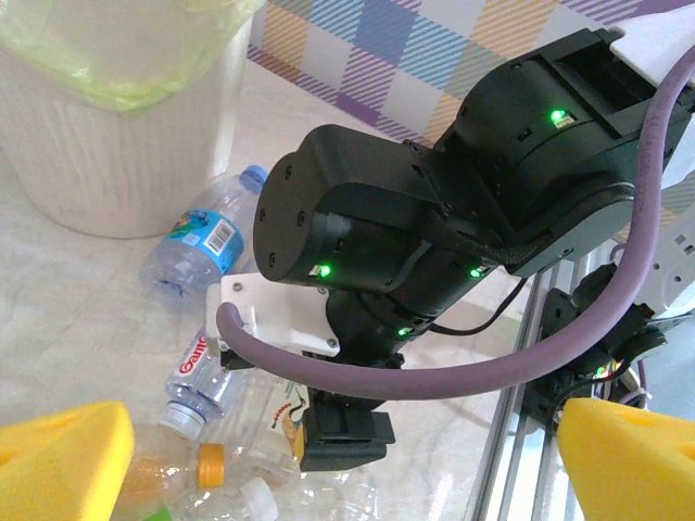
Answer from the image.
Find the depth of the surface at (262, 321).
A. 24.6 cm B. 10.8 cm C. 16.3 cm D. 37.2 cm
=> A
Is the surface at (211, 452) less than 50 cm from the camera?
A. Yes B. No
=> A
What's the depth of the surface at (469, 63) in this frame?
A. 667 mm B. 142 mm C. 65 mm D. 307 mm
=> A
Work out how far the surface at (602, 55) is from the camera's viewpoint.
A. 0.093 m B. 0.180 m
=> B
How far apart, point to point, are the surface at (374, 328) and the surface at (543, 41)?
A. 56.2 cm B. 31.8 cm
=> A
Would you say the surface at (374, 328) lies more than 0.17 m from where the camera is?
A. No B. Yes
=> B
